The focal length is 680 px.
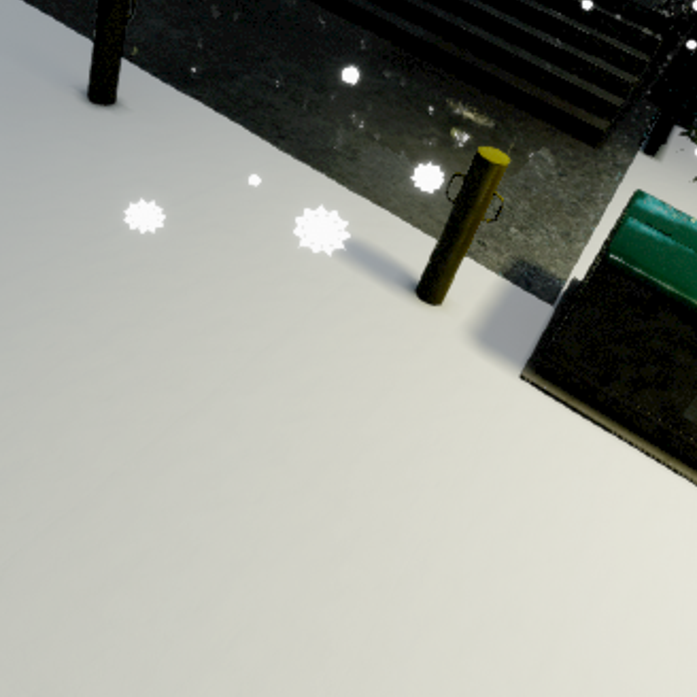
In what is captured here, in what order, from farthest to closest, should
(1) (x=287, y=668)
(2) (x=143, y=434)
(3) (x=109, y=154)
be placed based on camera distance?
1. (3) (x=109, y=154)
2. (2) (x=143, y=434)
3. (1) (x=287, y=668)

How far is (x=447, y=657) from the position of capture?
301 centimetres

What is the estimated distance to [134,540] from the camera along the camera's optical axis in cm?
300

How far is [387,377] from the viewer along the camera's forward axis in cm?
405

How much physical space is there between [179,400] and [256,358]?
49 cm

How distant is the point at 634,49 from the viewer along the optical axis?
29.3 ft

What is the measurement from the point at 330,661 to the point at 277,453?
944mm

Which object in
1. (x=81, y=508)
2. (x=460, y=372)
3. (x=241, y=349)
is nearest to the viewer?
(x=81, y=508)

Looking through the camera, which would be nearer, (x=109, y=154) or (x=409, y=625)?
(x=409, y=625)

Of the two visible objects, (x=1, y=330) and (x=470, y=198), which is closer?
(x=1, y=330)

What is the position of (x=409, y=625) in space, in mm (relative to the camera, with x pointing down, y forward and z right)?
(1103, 3063, 272)

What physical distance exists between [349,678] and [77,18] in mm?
6288

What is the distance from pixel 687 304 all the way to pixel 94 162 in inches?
155

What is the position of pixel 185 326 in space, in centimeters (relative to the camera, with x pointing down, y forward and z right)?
(-16, 391, -87)

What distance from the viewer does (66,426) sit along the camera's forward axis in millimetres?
3287

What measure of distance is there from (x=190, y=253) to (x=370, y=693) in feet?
8.57

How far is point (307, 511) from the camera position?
10.8ft

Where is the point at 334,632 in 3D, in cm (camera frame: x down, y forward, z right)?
(108, 297, -3)

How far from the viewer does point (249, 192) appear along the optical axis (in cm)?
504

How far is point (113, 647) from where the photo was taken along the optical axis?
8.99ft

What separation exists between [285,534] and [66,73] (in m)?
4.31

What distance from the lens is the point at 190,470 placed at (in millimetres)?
3292

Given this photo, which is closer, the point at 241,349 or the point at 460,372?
the point at 241,349
